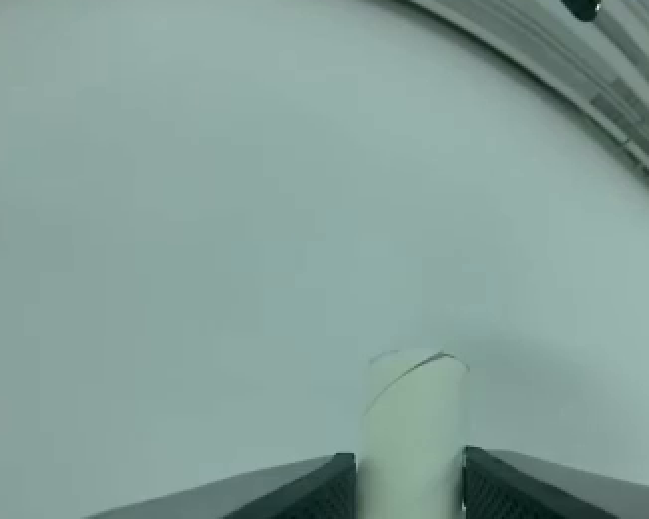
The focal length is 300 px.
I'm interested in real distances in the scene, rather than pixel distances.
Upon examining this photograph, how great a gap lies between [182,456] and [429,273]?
0.32 meters

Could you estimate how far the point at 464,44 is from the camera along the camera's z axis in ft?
3.29

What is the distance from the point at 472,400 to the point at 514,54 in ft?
4.39

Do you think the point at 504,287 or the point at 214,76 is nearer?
the point at 504,287

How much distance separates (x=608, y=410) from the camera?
309 mm

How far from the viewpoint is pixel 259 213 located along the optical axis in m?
0.34

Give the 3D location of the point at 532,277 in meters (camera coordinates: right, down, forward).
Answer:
(0.333, 0.021, 0.410)

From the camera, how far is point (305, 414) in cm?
24.2

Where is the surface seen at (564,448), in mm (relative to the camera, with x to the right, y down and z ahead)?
(307, 248, 264)

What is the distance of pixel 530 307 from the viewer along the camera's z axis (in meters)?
0.38

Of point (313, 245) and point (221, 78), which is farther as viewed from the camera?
point (221, 78)

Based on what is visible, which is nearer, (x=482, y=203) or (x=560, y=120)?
(x=482, y=203)

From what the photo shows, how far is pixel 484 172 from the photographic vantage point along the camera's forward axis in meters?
0.53

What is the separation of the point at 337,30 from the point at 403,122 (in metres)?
0.38

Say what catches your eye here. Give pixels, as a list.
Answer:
- tube [411, 434]

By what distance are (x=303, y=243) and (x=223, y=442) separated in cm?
20.9

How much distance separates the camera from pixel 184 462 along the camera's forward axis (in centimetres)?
20.3

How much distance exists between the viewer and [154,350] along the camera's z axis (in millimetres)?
244
